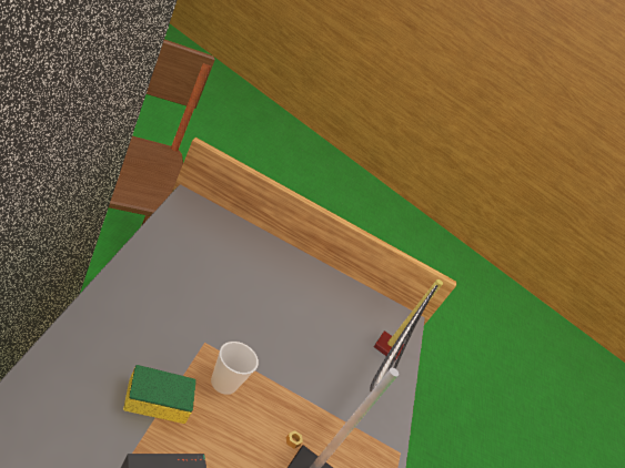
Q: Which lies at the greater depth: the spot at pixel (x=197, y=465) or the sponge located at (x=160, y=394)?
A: the sponge located at (x=160, y=394)
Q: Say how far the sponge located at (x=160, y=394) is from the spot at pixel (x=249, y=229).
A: 0.606 metres
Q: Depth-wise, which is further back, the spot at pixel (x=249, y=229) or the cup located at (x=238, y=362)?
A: the spot at pixel (x=249, y=229)
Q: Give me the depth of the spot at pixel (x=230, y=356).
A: 1.175 metres
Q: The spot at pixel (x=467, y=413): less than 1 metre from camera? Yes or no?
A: no
